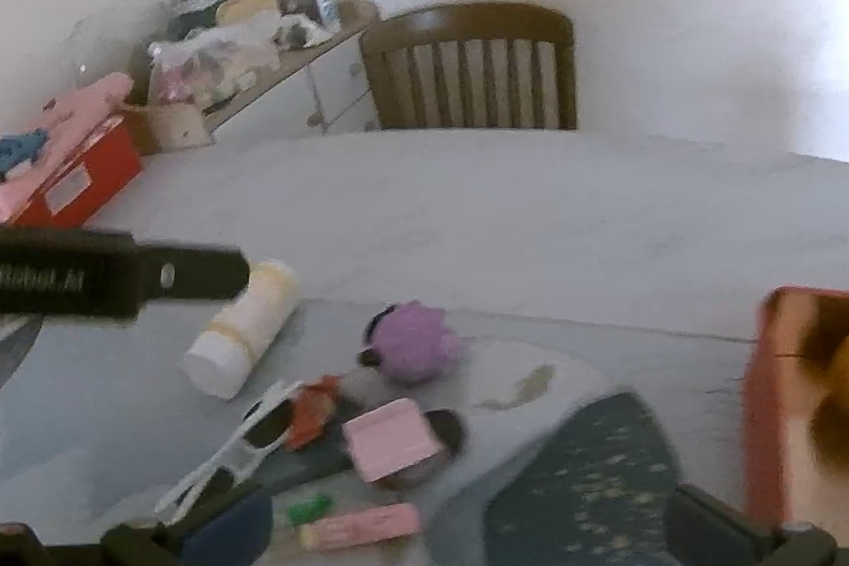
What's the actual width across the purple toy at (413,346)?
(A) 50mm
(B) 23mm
(A) 50mm
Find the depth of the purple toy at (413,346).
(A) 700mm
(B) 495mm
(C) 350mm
(C) 350mm
